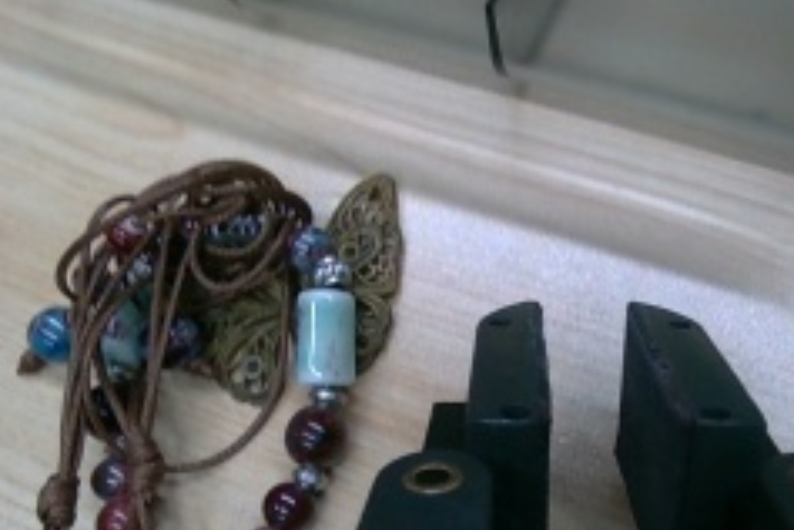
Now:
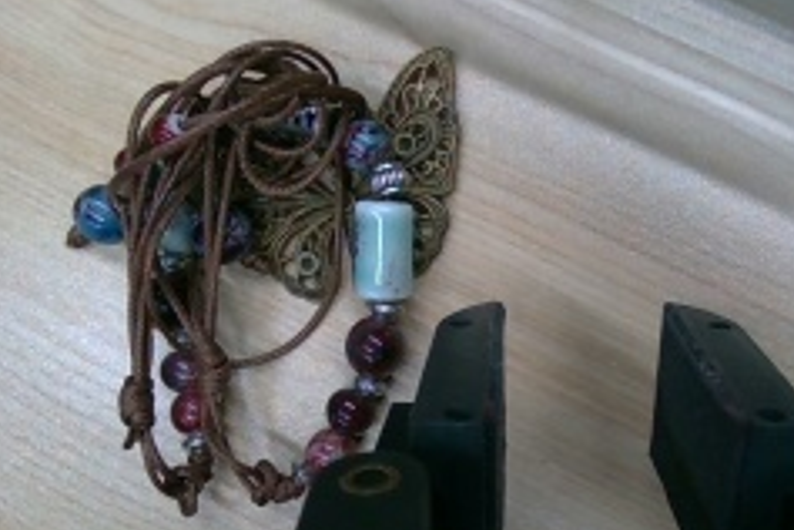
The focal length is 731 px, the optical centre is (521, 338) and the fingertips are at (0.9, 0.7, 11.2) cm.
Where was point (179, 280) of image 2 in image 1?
[122, 384]
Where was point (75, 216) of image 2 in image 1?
[29, 338]
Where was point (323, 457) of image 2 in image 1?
out of view
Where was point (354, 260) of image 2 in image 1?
[296, 349]
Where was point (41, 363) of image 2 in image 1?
out of view
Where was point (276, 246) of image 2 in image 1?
[223, 354]
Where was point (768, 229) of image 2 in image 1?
[707, 302]
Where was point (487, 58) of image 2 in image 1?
[426, 182]
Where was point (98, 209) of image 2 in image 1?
[51, 327]
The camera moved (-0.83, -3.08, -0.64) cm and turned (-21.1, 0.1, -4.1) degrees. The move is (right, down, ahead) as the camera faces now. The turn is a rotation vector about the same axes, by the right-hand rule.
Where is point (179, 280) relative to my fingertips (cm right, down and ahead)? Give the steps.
Same point in image 1: (122, 384)
Lens distortion: small
Corrected for the turn = (122, 384) rotated by (21.1, -0.1, 4.1) degrees = (106, 76)
Shift in y = 76 - 280 = -204 px
Pixels from centre = 76 - 338 = -262 px
Depth = (focal length × move down - pixels from centre × move ahead) / shift = (731 × (-3.08) - (-262) × (-0.64)) / (-204) = (-2251.48 - 167.68) / (-204) = -2419.16 / (-204) = 11.9 cm
Right of the camera = (x - centre x) × depth / focal length = (179 - 521) × 11.9 / 731 = -5.6 cm
Down from the camera = (y - centre y) × depth / focal length = (280 - 338) × 11.9 / 731 = -0.9 cm
From the fingertips = (right, down, depth) - fingertips = (-5.6, -0.9, 11.9) - (0.9, 0.7, 11.2) = (-6.5, -1.6, 0.7) cm
Between the fingers? no
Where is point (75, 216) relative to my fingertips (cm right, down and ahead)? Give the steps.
Same point in image 1: (29, 338)
Lens distortion: small
Corrected for the turn = (29, 338) rotated by (21.1, -0.1, 4.1) degrees = (-2, 16)
Shift in y = 16 - 216 = -200 px
Pixels from centre = 16 - 338 = -322 px
Depth = (focal length × move down - pixels from centre × move ahead) / shift = (731 × (-3.08) - (-322) × (-0.64)) / (-200) = (-2251.48 - 206.08) / (-200) = -2457.56 / (-200) = 12.3 cm
Right of the camera = (x - centre x) × depth / focal length = (75 - 521) × 12.3 / 731 = -7.5 cm
Down from the camera = (y - centre y) × depth / focal length = (216 - 338) × 12.3 / 731 = -2.1 cm
From the fingertips = (right, down, depth) - fingertips = (-7.5, -2.1, 12.3) - (0.9, 0.7, 11.2) = (-8.4, -2.8, 1.1) cm
Between the fingers? no
